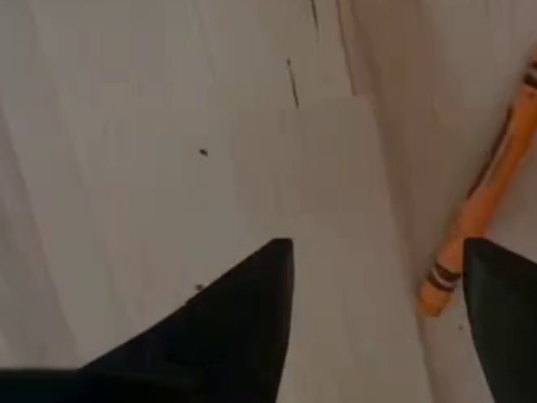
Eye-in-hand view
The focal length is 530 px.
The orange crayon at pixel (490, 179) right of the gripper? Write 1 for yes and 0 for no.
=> 1
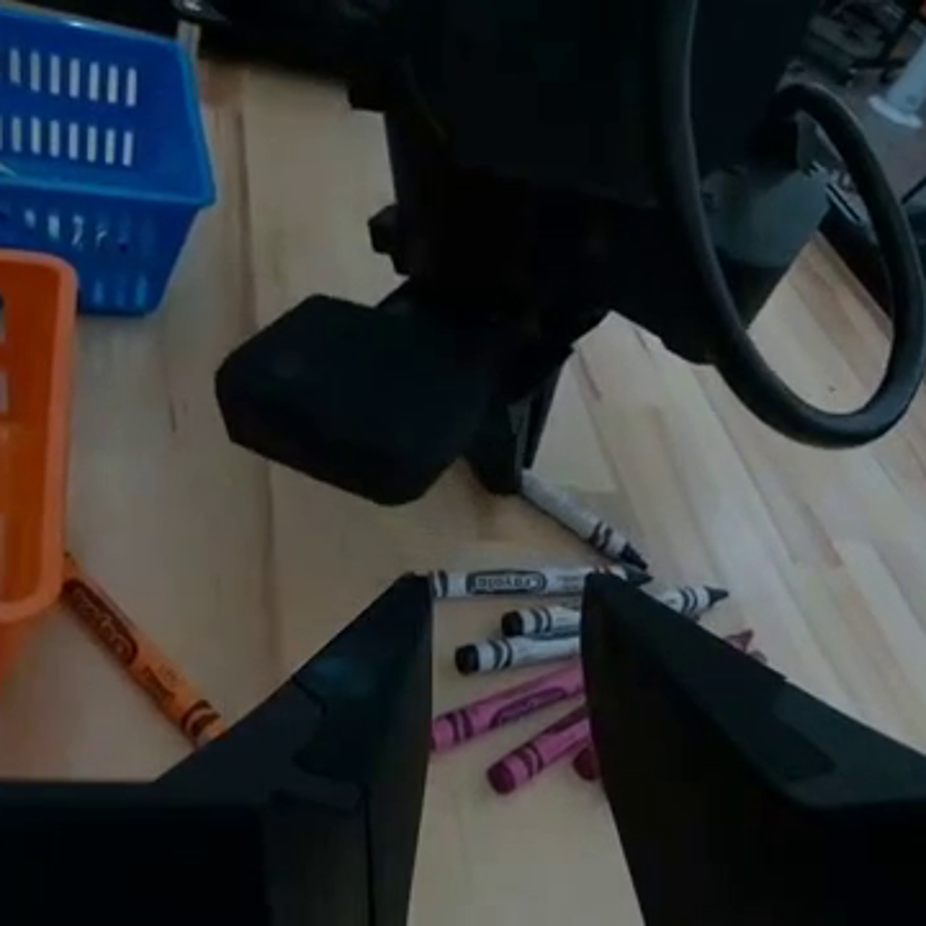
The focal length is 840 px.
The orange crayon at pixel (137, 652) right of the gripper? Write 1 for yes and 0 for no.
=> 0
